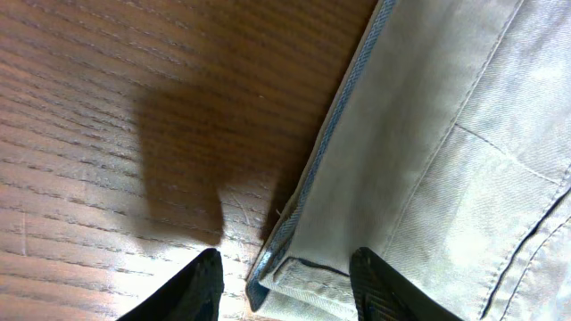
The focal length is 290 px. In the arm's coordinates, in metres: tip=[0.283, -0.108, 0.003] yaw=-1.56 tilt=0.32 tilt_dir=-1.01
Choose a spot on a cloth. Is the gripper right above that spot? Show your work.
Cloth: pixel (434, 183)
Going straight down, the gripper lands at: (284, 263)
Offset right in the picture: about 0.052 m
Offset up in the picture: about 0.024 m
Picture right, in the arm's axes = (cos(yaw), sin(yaw)) = (cos(-1.56), sin(-1.56)) = (0.011, -1.000)
Picture up, in the arm's axes = (-sin(yaw), cos(yaw)) = (1.000, 0.011)
Move = offset right * picture right + offset up * picture up = 0.052 * (0.011, -1.000) + 0.024 * (1.000, 0.011) = (0.025, -0.052) m
Goal = tip + move = (0.283, -0.108) + (0.025, -0.052) = (0.308, -0.160) m
Distance to move = sqrt(0.025^2 + (-0.052)^2) = 0.058 m
Lined up (within 0.02 m)? 0.058 >= 0.02, so no
